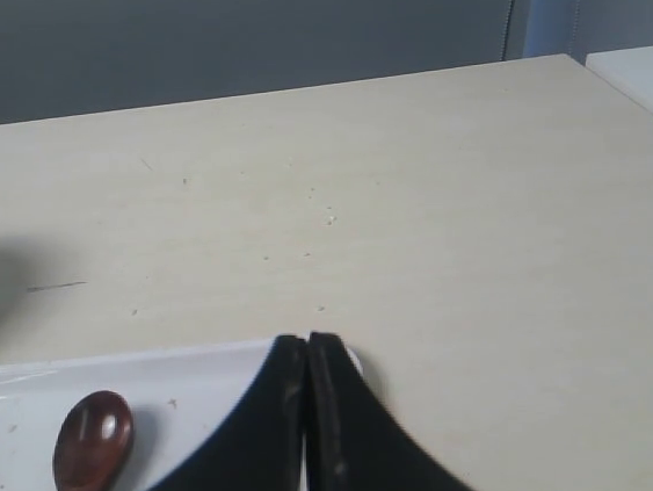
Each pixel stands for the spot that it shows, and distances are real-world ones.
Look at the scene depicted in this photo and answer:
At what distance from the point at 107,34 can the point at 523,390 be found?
0.770m

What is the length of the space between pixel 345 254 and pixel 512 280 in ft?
0.376

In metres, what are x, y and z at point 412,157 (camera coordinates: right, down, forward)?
(0.078, -0.080, 0.516)

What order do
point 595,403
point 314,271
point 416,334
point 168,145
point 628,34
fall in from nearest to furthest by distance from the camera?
1. point 595,403
2. point 416,334
3. point 314,271
4. point 168,145
5. point 628,34

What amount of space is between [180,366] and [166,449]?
5.5cm

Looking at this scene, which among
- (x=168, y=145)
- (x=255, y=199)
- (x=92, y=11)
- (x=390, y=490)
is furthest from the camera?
(x=92, y=11)

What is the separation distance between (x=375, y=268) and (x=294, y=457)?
33.0 cm

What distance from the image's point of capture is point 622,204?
43.6 cm

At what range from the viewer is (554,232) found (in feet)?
1.367

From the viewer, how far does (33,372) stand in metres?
0.347

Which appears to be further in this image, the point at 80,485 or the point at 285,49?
the point at 285,49

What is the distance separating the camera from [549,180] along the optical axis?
1.539 ft

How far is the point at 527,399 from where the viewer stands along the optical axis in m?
0.311

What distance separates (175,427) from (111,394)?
0.040 m

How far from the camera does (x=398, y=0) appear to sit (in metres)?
0.889

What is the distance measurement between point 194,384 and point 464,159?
305mm

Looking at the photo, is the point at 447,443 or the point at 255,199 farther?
the point at 255,199

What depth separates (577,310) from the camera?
14.10 inches

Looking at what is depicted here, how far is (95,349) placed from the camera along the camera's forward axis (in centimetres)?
36.4

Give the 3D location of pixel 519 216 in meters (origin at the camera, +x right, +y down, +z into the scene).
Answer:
(0.145, -0.022, 0.436)

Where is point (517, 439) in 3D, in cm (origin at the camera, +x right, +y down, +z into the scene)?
(9.5, 9.6, 29.5)

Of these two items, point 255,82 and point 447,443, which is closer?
point 447,443

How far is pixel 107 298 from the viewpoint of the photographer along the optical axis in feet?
1.311
